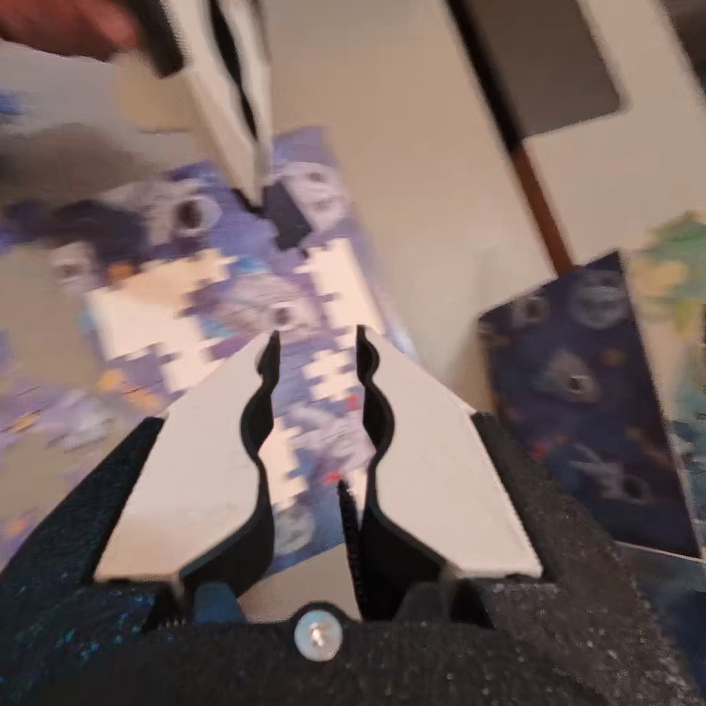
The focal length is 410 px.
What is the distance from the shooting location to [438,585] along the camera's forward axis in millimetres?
60

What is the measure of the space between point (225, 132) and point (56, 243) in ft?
0.64

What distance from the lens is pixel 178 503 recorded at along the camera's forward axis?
0.07m

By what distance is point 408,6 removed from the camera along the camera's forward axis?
1.184ft

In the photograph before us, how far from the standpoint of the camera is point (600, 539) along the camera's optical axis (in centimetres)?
6.9

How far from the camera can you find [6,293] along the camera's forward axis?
27.8 cm

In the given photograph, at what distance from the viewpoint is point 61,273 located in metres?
0.28

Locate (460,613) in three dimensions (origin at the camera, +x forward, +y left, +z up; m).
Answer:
(0.064, -0.017, -0.042)

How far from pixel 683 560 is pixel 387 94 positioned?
0.36m

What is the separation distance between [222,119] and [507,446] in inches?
6.81

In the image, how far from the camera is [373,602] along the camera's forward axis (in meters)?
0.26

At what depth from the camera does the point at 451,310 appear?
313 mm

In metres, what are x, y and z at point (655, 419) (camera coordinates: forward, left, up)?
(0.203, -0.141, -0.032)

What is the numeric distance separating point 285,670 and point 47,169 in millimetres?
380

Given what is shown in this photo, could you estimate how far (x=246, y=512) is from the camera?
69mm

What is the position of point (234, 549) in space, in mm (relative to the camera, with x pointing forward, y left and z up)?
(65, 20, -33)
